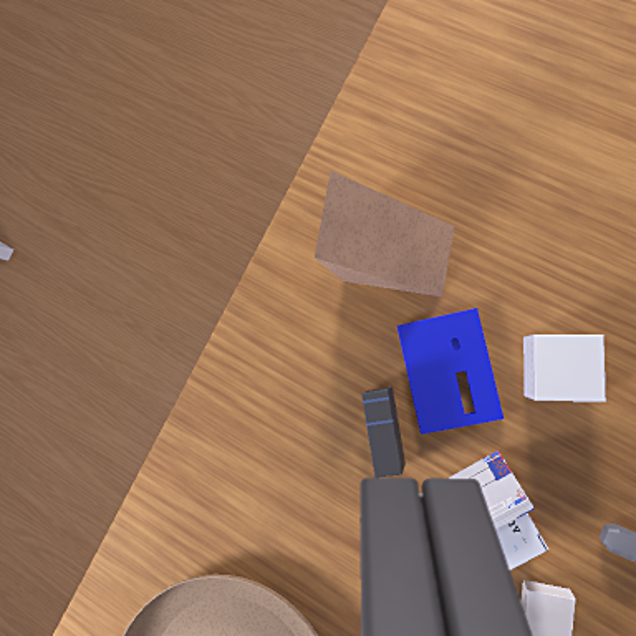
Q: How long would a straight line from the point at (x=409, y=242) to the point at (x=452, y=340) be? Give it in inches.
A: 3 inches
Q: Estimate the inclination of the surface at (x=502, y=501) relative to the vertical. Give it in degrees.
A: 15°
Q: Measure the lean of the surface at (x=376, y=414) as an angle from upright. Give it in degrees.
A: 90°
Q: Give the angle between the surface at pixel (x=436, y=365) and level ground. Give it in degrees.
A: 0°
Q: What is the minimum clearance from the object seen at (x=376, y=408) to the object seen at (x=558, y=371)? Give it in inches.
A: 4 inches
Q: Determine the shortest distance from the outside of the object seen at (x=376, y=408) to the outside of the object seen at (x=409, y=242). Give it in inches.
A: 3 inches
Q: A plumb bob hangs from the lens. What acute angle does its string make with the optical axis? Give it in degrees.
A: 14°
